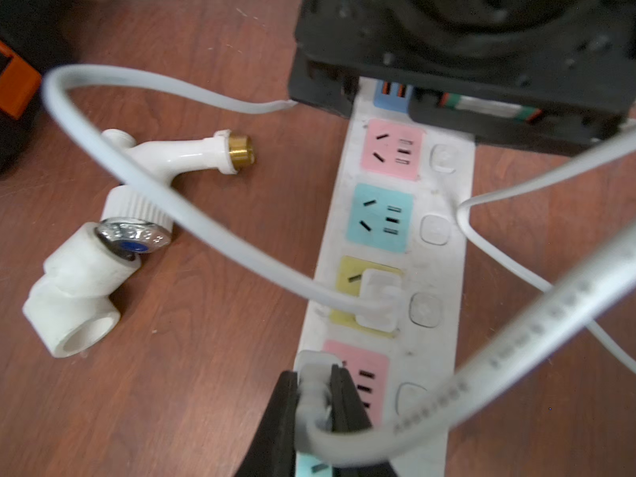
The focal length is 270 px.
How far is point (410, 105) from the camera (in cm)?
10.2
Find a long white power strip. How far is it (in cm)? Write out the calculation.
Pixel: (390, 227)
Edges: (322, 240), (463, 272)
Size in the image = √((463 - 322)² + (272 - 240)²) = 145 px
True size ≈ 7.3 cm
Depth = focal length × true size / size in the image = 270 × 7.3 / 145 = 13.6 cm
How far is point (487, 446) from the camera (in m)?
0.147
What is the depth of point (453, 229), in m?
0.141
